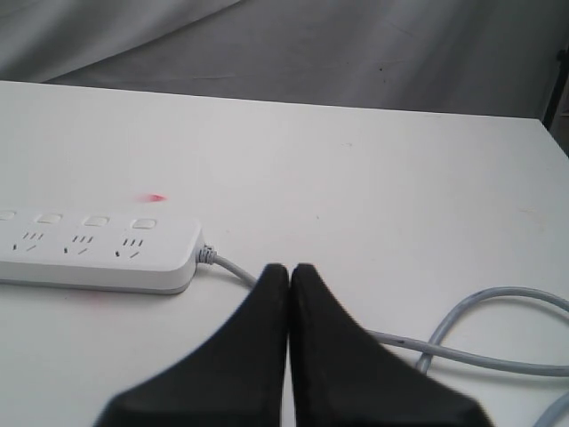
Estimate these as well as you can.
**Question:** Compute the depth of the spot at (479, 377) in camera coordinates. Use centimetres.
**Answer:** 30cm

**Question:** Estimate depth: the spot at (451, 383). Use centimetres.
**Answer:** 30cm

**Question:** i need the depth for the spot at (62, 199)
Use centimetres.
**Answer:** 46cm

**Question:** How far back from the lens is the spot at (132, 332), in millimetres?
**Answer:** 324mm

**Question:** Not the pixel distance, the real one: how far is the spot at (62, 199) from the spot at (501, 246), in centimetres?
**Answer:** 44cm

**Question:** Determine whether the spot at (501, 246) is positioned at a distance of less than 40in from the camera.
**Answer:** yes

